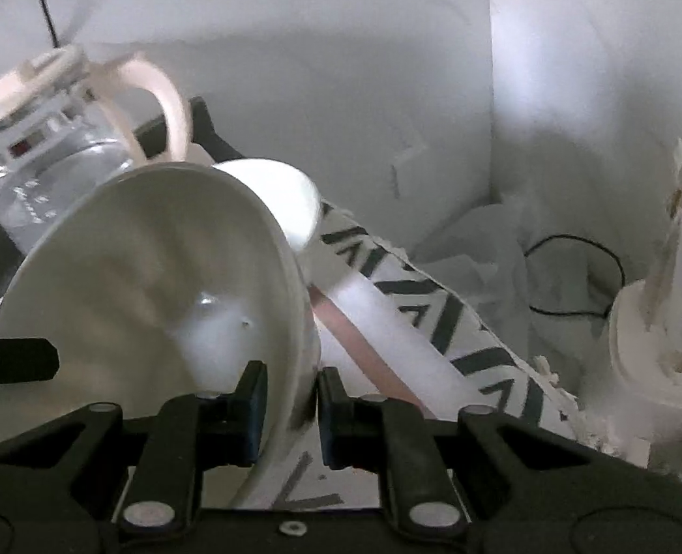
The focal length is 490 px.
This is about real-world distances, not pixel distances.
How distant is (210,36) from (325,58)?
179mm

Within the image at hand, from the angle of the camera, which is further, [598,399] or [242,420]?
[598,399]

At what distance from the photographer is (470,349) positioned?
12.39 inches

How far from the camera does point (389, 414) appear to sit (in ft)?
0.30

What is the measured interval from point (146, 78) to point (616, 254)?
2.823 feet

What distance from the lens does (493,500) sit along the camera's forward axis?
0.07 meters

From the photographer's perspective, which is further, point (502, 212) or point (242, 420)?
point (502, 212)

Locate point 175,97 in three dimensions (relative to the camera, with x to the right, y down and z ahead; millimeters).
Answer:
(-138, -152, 374)

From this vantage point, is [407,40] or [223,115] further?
[407,40]

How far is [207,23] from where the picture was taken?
51.2 cm

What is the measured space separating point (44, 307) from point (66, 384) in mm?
34

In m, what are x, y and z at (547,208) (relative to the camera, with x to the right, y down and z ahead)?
(0.433, -0.138, 0.943)

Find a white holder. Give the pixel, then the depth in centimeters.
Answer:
[671, 356], 53.5 centimeters

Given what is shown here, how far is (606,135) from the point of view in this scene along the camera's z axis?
711 millimetres

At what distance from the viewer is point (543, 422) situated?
0.28 metres

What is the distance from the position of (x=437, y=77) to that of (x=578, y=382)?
59.1cm

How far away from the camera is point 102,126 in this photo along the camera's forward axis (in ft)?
1.17

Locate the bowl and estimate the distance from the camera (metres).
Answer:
(156, 298), 0.196 metres

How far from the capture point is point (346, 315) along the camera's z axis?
1.155ft
